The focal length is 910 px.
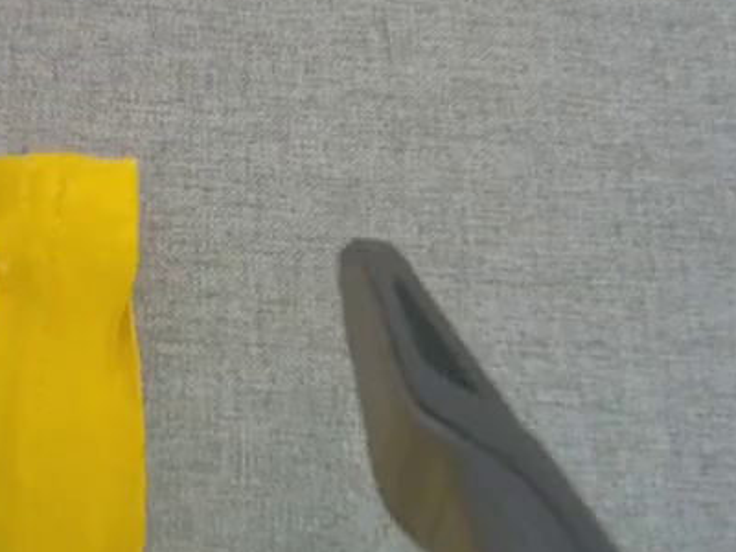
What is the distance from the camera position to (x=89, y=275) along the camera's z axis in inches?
5.60

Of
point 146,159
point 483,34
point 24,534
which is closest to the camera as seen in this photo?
point 24,534

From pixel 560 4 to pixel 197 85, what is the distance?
2.86 inches

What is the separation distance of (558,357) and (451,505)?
8.9 cm

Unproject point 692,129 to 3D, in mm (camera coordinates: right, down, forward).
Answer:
(58, -28, 185)

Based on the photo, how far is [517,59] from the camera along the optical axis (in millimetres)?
178

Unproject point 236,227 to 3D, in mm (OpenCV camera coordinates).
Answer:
(-22, -8, 155)

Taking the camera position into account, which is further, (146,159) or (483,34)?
(483,34)

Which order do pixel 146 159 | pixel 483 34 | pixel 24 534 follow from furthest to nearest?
1. pixel 483 34
2. pixel 146 159
3. pixel 24 534

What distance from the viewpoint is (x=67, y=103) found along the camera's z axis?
0.496ft

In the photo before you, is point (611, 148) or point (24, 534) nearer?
point (24, 534)

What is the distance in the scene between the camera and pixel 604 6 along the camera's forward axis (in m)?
0.187

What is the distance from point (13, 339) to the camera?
13.7 centimetres

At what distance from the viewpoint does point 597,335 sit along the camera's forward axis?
17.0cm

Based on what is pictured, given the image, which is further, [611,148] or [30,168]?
[611,148]

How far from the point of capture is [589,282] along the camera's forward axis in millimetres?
172

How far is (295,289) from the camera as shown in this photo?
156 mm

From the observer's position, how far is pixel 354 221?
16.1 centimetres

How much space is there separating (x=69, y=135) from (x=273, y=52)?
0.134 feet

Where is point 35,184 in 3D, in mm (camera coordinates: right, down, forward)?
(-54, -15, 142)

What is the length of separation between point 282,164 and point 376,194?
0.017 metres

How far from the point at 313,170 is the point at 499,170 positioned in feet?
0.110

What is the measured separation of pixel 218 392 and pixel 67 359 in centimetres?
2.5
